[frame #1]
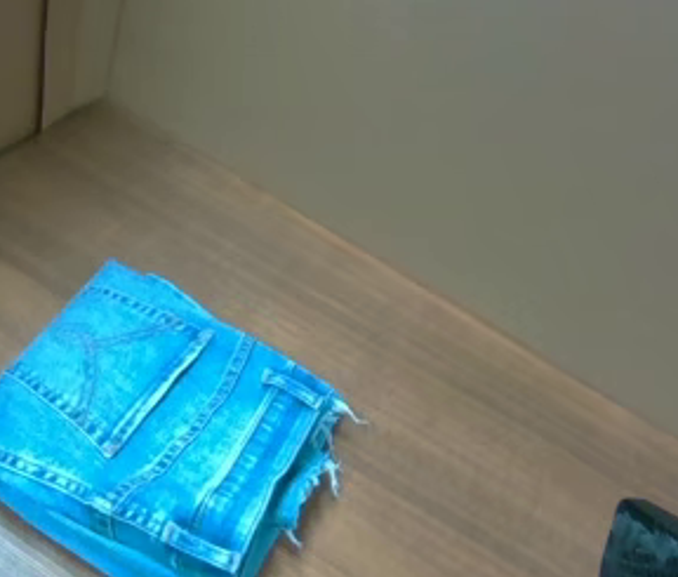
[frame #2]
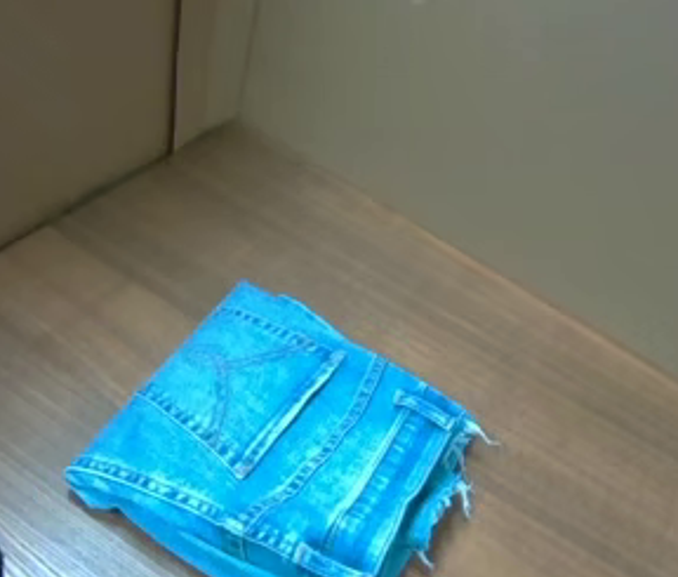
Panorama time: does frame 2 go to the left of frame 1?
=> yes
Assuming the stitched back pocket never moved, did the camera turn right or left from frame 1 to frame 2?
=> left
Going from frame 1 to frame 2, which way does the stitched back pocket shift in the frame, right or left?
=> right
